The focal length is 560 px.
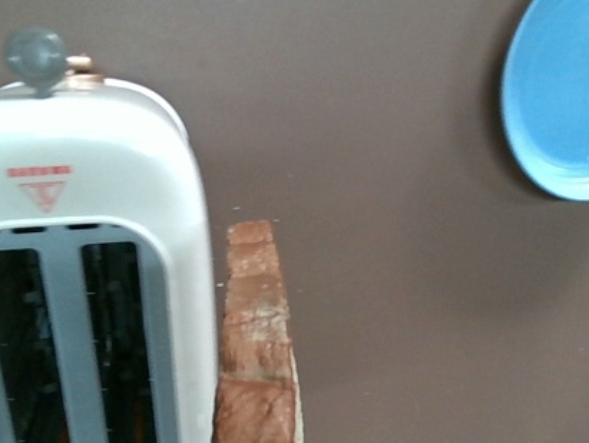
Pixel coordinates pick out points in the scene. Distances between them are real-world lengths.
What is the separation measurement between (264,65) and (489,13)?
179 millimetres

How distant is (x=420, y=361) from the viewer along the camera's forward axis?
0.506 meters

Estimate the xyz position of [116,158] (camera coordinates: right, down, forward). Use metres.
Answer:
(-0.074, -0.026, 0.234)

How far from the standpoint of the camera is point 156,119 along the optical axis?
0.827 feet

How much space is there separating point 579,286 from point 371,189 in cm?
24.7

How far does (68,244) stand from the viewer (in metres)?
0.241

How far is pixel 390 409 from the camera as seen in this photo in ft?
1.677

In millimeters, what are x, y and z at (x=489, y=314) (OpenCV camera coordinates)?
(183, 88, 512)

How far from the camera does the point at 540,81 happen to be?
0.451 m

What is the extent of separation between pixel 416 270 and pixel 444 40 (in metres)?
0.185

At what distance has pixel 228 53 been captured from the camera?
0.392m

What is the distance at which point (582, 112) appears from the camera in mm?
470

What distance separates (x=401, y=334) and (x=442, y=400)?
9.2 centimetres

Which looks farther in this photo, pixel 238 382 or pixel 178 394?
pixel 178 394

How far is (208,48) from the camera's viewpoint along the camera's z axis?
388 millimetres

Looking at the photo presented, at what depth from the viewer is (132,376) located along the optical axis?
0.914 ft

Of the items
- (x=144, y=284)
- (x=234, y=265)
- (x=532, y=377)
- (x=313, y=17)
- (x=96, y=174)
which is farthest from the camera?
(x=532, y=377)

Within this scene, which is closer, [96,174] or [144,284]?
[96,174]

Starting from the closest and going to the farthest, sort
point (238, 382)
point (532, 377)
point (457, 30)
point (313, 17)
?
1. point (238, 382)
2. point (313, 17)
3. point (457, 30)
4. point (532, 377)

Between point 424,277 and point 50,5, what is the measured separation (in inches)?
13.59

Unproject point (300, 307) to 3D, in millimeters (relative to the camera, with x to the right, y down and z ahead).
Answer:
(5, 72, 458)

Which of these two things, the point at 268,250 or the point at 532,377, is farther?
the point at 532,377

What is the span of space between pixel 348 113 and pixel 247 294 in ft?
0.988
